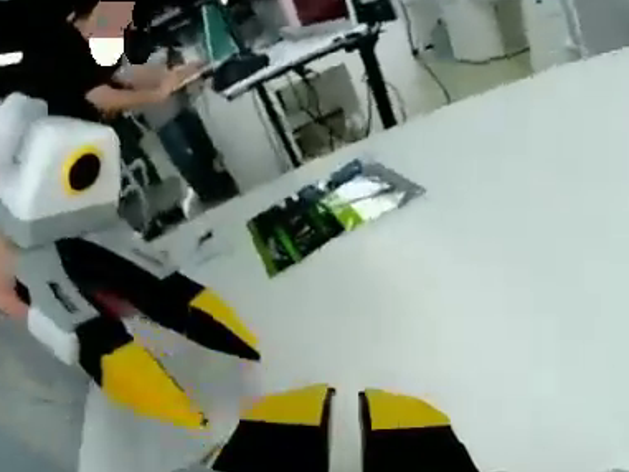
The camera is separated from the surface at <217, 197> by 224.1 cm.
Straight-line distance, the surface at <619, 372> to the surface at <408, 220>: 20.2 cm.
The surface at <408, 220> sits 28.4 cm from the camera.
The distance separating the surface at <184, 121> and the surface at <164, 190> is roughly 56.0 cm.
Seen from the camera, the surface at <619, 372> lies at a depth of 12.0 cm.
The range from the camera to the surface at <164, 190> is 172.3 cm.
